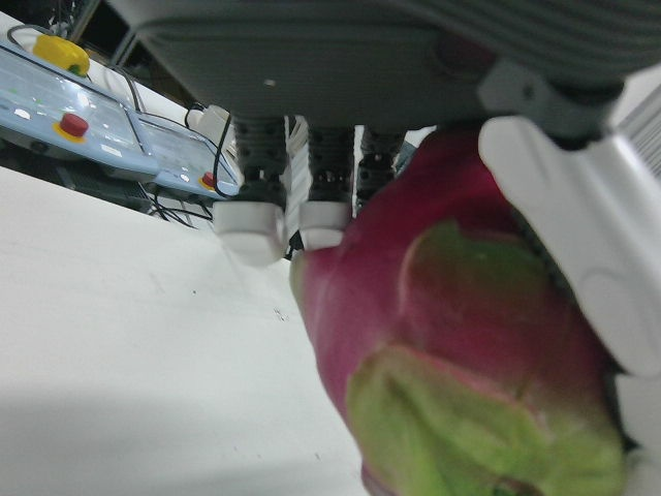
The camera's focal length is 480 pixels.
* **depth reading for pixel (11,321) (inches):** 13.5
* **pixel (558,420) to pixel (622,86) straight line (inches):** 2.1
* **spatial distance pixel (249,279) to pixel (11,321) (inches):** 11.8
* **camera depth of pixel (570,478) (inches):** 3.1
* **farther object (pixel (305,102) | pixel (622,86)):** pixel (305,102)
